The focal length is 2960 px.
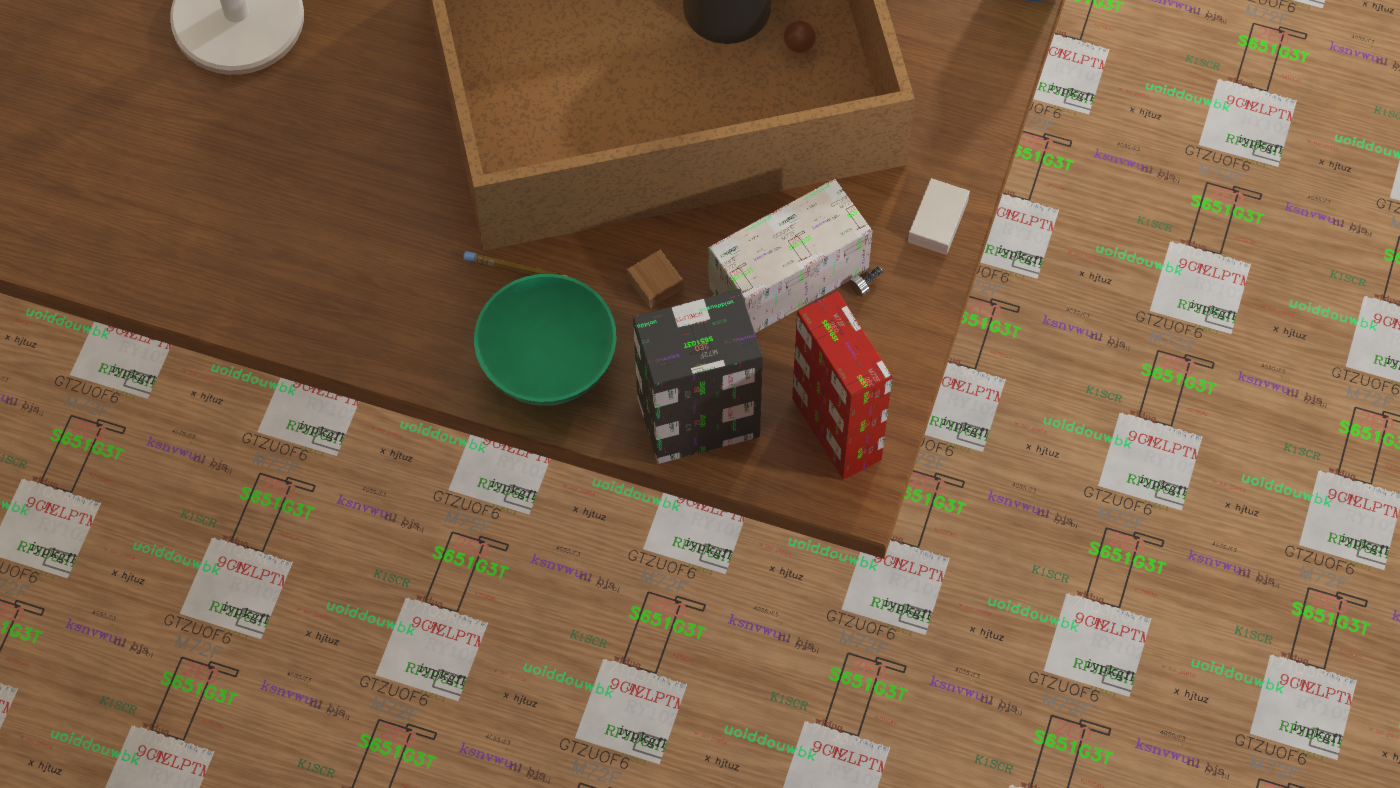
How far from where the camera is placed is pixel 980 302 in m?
3.60

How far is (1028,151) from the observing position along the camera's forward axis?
3683 millimetres

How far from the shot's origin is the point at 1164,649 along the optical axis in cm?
340.6

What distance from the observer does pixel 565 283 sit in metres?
2.65

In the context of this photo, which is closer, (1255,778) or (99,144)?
(99,144)

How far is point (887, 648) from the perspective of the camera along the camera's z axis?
134.20 inches

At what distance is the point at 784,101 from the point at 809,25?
76 millimetres

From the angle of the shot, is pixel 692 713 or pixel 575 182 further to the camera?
pixel 692 713

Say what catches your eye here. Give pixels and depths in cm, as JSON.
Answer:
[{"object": "bolt", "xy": [863, 282], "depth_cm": 267.2}, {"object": "box", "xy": [840, 385], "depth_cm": 246.6}]

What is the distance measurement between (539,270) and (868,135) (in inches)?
12.70

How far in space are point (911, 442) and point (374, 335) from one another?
49.3cm

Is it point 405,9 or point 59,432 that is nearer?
point 405,9

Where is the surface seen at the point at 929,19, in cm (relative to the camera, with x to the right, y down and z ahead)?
(21.8, -35.6, 281.0)

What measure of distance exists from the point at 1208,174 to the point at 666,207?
116.6 cm

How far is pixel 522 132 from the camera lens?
2.76 m

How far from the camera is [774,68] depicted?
278.5cm

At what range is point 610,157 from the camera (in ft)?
8.57

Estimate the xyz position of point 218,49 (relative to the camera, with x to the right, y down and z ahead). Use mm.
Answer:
(-453, -324, 2783)
